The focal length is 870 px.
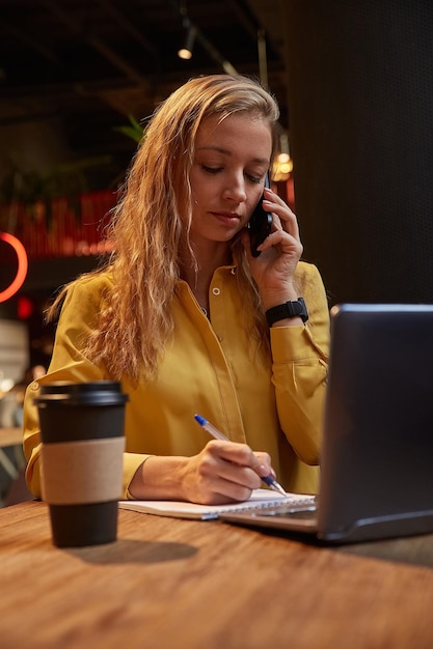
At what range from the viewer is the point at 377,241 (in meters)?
2.41

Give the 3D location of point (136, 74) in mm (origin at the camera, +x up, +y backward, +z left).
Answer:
(2988, -10328, 953)

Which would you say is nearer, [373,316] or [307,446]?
[373,316]

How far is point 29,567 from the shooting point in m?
1.01

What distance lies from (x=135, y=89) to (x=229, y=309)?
9.50m

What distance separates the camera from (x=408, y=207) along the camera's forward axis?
7.79 ft

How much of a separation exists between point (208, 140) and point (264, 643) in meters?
1.37

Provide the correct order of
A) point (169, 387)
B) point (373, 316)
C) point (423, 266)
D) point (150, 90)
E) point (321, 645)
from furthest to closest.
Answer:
point (150, 90) → point (423, 266) → point (169, 387) → point (373, 316) → point (321, 645)

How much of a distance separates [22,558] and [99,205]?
10.2m

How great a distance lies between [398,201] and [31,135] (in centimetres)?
1144

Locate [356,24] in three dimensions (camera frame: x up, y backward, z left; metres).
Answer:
(0.85, -2.46, -0.40)

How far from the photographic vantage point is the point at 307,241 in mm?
2607

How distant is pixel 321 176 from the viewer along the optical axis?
8.34 ft

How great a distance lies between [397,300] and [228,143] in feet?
2.44

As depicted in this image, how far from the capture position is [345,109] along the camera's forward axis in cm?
250

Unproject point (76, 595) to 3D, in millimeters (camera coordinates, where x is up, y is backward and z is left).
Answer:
(-269, -858, 139)

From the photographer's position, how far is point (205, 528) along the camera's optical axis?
1.24m

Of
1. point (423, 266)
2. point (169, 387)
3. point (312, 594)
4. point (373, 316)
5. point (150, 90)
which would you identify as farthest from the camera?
point (150, 90)

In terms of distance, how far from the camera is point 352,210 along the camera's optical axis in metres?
2.46

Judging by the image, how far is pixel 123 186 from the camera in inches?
88.9

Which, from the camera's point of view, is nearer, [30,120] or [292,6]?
[292,6]

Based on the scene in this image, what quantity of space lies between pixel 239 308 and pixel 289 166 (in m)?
7.26

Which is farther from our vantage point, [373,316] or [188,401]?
[188,401]
